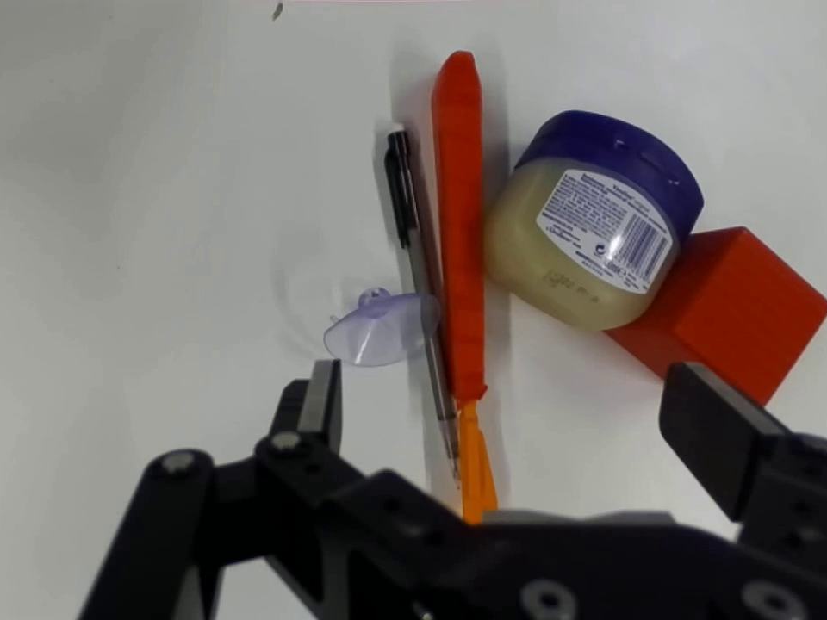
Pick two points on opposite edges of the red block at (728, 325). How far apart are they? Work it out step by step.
True size ≈ 5.6 cm
Endpoints: (669, 274), (785, 375)
Apparent size = √((785 − 669)² + (375 − 274)²) = 154 px
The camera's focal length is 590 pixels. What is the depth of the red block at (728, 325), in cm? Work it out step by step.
Depth = focal length × true size ÷ apparent size = 590 × 5.6 ÷ 154 = 21.5 cm
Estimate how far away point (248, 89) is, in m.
0.237
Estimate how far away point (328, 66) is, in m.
0.241
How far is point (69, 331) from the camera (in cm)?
22.8
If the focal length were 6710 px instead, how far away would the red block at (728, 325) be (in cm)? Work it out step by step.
Depth = focal length × true size ÷ apparent size = 6710 × 5.6 ÷ 154 = 244.0 cm
